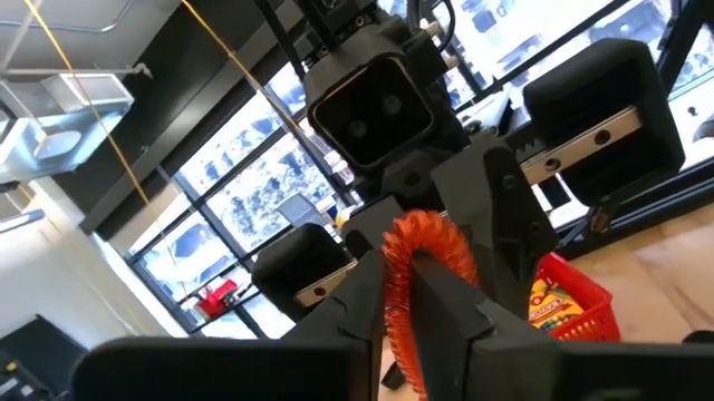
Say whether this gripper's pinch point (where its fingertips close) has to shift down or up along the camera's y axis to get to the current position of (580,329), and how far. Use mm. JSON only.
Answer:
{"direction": "down", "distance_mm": 105}

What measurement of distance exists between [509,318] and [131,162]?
13.592 feet

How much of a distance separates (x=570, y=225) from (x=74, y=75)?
11.418ft

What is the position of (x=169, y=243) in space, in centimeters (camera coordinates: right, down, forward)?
(-207.3, 42.8, 389.2)

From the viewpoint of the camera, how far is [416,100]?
0.162 metres

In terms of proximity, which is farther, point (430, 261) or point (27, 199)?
point (27, 199)

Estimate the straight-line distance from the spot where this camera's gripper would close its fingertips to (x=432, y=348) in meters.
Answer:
0.034

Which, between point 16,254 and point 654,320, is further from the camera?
point 16,254

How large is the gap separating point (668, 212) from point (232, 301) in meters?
2.551

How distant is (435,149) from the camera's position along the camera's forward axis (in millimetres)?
171

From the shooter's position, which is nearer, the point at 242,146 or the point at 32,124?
the point at 32,124

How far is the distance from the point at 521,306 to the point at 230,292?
279.2cm

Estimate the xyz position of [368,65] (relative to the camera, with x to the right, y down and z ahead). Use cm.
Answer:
(0.4, -5.9, 15.2)

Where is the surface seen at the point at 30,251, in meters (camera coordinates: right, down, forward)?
(-3.203, 0.460, 3.471)

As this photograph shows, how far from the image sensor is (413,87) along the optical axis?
15.8cm

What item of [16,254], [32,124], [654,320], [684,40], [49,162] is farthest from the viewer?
[16,254]

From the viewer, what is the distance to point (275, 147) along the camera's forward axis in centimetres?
340.4

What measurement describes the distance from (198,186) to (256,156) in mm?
752

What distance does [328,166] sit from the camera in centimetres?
333.5

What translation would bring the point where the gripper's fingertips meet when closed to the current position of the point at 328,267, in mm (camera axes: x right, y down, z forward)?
(-26, 14, 77)

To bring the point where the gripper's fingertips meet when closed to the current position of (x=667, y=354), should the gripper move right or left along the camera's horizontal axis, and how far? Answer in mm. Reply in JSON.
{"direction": "right", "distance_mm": 20}

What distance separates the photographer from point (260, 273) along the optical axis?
18.0 cm

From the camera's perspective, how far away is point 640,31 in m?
2.350

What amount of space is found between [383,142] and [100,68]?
3.759m

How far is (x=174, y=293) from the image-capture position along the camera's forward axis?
4.061 metres

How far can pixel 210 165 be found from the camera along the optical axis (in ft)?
11.765

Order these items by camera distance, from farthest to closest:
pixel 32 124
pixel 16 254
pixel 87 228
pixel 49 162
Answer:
pixel 87 228
pixel 16 254
pixel 49 162
pixel 32 124
